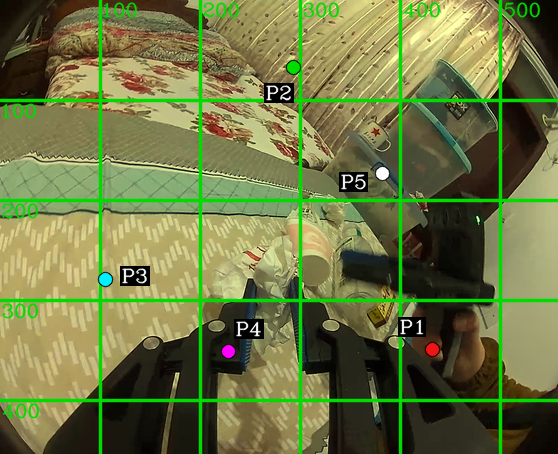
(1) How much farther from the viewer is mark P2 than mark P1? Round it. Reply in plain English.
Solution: My estimate is 1.10 m.
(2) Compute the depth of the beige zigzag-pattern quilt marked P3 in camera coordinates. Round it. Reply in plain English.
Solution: Roughly 0.13 m.
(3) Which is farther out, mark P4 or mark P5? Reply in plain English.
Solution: The more distant is mark P5.
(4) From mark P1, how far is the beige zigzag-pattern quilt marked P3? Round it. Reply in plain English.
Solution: Somewhere around 0.33 m.
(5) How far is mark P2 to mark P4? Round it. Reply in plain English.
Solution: Around 1.79 m.
